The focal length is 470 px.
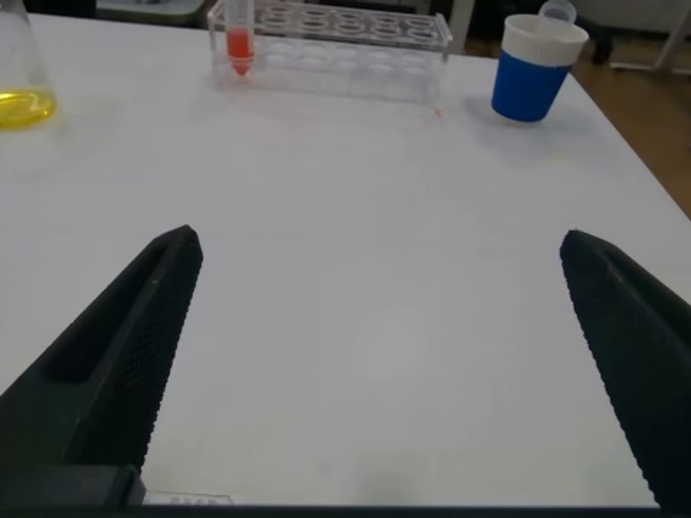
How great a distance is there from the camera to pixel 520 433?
0.806ft

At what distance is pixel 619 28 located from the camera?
3221mm

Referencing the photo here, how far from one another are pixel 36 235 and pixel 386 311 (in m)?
0.246

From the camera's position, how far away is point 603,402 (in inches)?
10.38

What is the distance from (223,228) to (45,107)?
22.9 cm

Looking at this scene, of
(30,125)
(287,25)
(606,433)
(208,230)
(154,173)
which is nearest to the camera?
(606,433)

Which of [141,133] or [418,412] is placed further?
[141,133]

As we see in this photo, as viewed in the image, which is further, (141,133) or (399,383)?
(141,133)

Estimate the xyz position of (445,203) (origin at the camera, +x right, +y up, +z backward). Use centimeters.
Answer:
(8.3, 4.6, -38.7)

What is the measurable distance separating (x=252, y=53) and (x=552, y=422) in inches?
16.86

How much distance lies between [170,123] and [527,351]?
370mm

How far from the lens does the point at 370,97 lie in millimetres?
509

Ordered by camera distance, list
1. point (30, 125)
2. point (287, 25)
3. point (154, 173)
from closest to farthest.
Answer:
point (154, 173)
point (30, 125)
point (287, 25)

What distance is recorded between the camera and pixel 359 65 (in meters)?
0.478

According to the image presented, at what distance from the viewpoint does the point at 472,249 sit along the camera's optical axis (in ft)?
1.142

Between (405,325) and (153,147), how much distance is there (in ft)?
0.910

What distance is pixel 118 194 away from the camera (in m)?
0.360

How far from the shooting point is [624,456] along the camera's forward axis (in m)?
0.242

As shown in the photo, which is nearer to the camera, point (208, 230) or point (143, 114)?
point (208, 230)

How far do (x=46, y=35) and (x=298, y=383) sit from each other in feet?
1.890

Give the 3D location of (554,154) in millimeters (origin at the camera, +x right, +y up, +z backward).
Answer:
(206, 103, -459)

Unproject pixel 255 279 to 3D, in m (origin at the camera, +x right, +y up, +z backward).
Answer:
(-0.059, -0.014, -0.308)

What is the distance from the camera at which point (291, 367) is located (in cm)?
26.3
